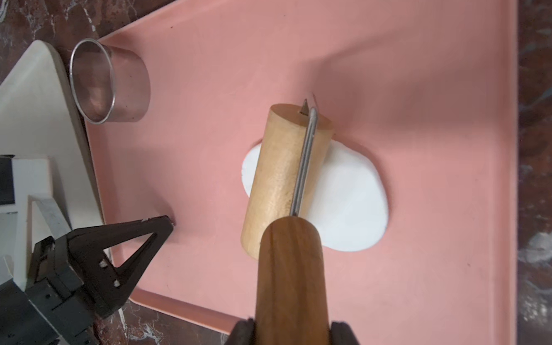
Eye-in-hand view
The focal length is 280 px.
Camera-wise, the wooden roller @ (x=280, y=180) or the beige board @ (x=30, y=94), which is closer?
the wooden roller
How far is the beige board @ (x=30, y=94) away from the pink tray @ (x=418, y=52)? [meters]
0.494 meters
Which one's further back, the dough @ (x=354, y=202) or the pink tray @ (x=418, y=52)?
the dough
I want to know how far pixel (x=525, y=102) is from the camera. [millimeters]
136 millimeters
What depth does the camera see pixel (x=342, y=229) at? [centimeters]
19.0 centimeters
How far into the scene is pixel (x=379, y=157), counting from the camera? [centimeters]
17.5 centimeters
